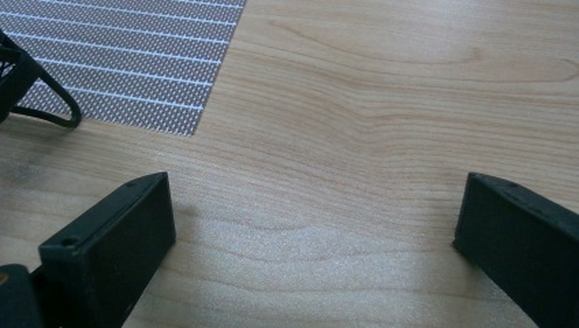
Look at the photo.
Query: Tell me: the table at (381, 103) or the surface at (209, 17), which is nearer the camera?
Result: The table at (381, 103).
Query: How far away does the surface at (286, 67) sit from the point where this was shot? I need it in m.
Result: Approximately 0.130 m.
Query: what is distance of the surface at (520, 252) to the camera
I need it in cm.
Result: Approximately 6.5 cm.
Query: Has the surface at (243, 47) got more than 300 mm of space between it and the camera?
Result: Nope.
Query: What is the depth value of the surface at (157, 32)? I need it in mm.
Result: Approximately 140 mm.
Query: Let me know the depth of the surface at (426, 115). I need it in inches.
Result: Approximately 4.7 in.
